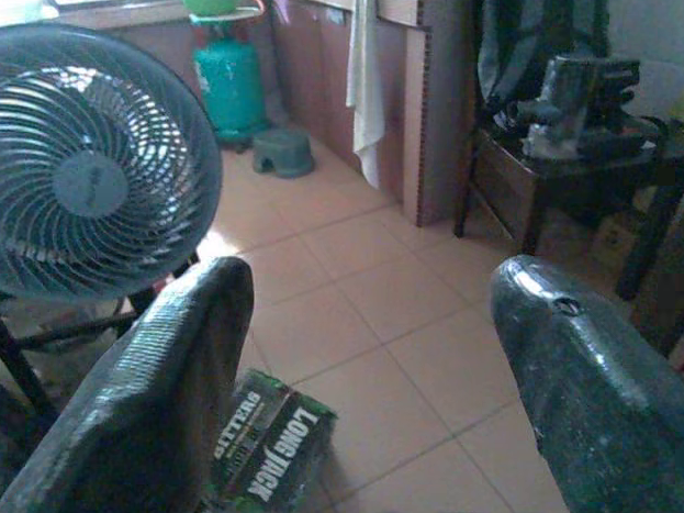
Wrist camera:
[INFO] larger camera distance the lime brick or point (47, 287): lime brick not found
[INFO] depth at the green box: 0.705 m
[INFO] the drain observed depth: no drain visible
